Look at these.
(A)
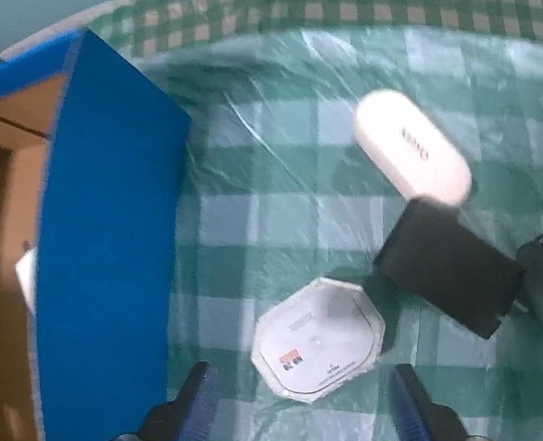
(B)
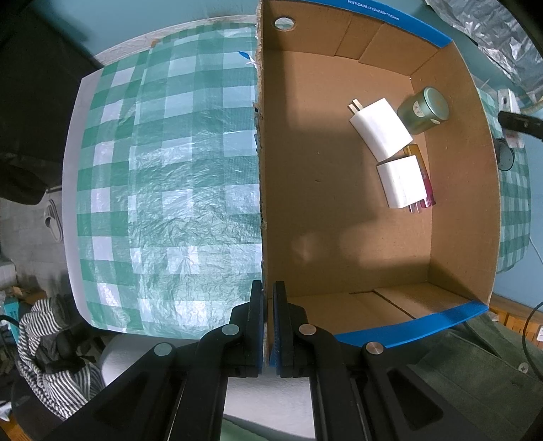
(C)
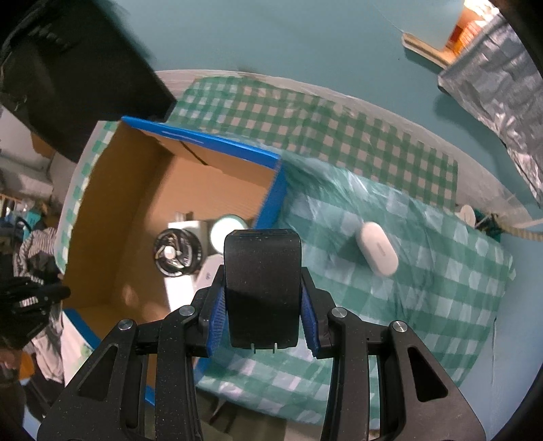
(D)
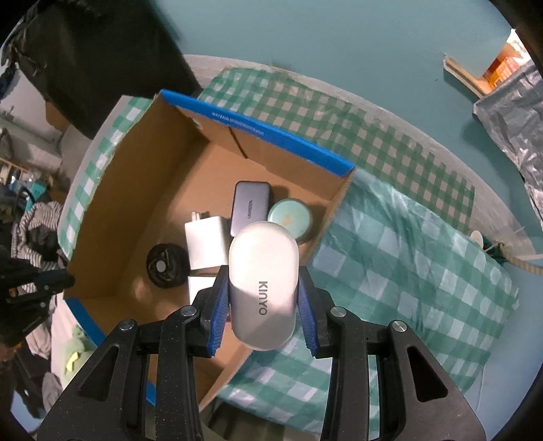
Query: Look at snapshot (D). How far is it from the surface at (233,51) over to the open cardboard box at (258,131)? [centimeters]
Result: About 75.8 cm.
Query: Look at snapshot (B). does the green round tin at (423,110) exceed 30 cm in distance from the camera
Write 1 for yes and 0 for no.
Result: 0
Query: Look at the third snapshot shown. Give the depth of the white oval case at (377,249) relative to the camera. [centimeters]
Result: About 22.2 cm.
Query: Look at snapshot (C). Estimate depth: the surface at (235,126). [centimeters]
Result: About 70.2 cm.
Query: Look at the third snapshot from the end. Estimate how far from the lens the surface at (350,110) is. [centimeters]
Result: About 22.2 cm.
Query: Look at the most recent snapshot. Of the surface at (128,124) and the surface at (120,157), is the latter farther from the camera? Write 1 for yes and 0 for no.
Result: 0
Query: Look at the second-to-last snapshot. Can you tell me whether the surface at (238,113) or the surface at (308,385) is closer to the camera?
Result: The surface at (308,385).
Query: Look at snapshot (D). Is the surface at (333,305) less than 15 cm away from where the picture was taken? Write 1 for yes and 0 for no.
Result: 1
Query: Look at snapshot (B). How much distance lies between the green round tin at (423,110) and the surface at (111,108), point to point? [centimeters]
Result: About 38.3 cm.
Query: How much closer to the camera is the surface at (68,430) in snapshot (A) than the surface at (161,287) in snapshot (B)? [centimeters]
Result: 9.6 cm.
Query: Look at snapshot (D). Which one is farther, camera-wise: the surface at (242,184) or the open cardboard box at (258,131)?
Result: The surface at (242,184).
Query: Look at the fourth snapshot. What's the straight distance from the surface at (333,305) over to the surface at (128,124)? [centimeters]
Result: About 46.0 cm.
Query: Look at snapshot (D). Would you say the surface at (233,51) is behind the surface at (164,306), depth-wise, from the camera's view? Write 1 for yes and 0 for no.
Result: 1
